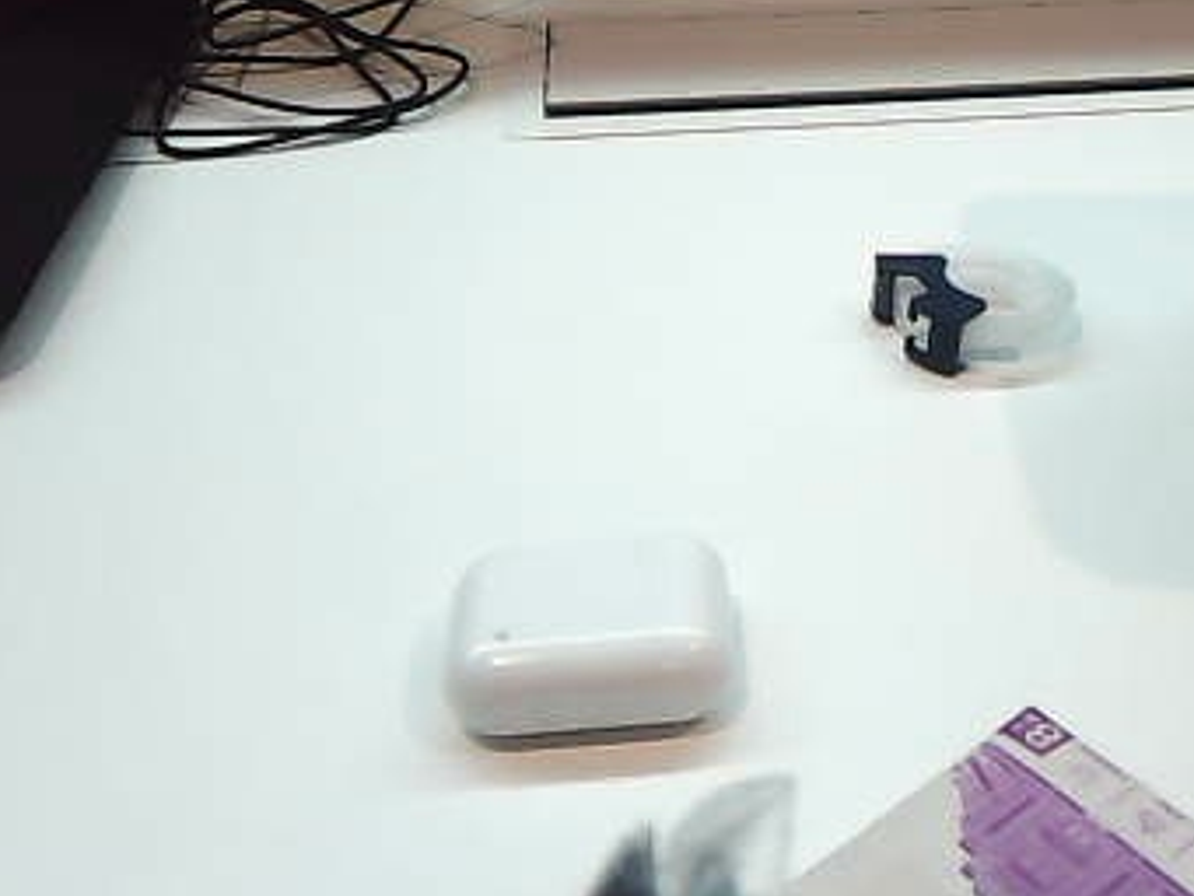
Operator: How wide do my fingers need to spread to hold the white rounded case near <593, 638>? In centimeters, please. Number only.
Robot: 3.8
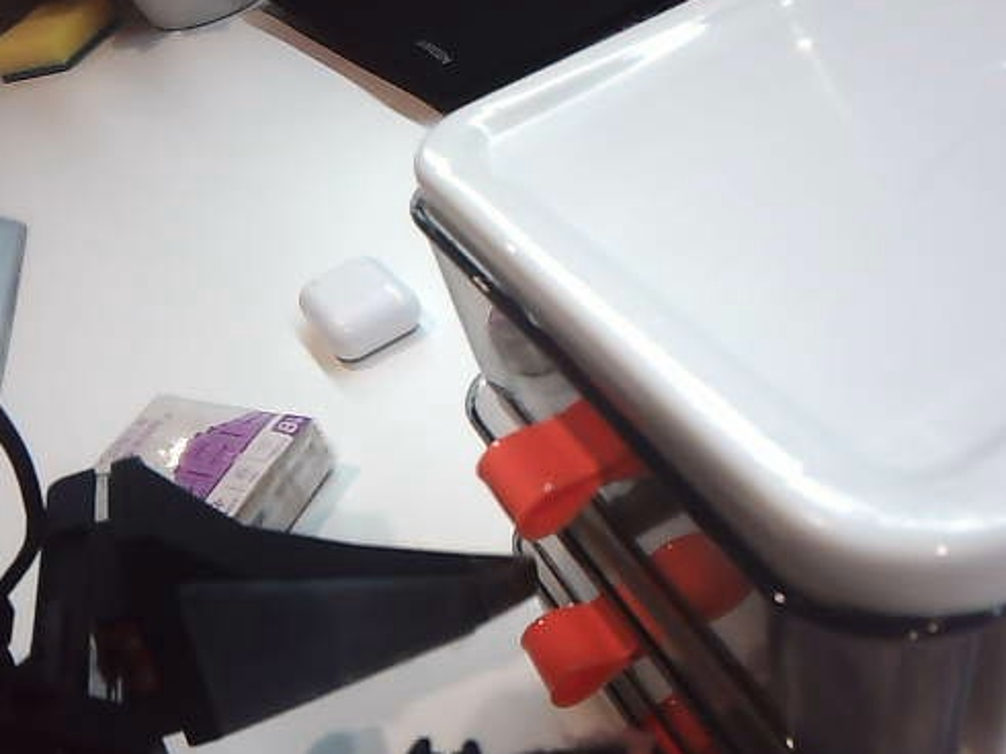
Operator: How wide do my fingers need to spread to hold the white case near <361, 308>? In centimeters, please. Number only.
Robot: 4.0
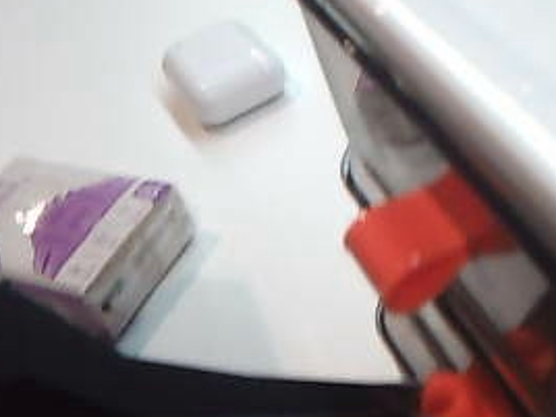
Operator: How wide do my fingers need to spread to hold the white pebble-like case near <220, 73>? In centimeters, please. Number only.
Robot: 4.0
